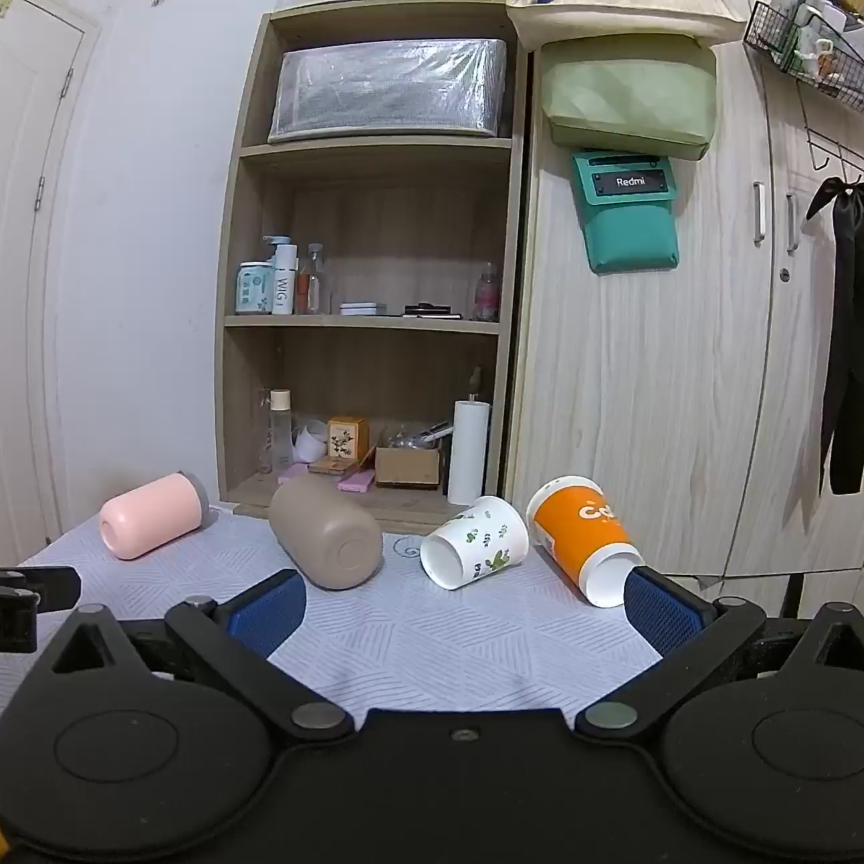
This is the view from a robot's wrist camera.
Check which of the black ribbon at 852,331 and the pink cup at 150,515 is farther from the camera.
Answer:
Probably the black ribbon.
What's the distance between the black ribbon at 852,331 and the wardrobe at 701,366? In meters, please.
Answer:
Just about 0.242 meters.
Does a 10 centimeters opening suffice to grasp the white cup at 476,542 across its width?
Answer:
yes
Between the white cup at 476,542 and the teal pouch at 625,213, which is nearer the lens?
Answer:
Looks like the white cup.
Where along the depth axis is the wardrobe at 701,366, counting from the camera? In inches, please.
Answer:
25.6 inches or so.
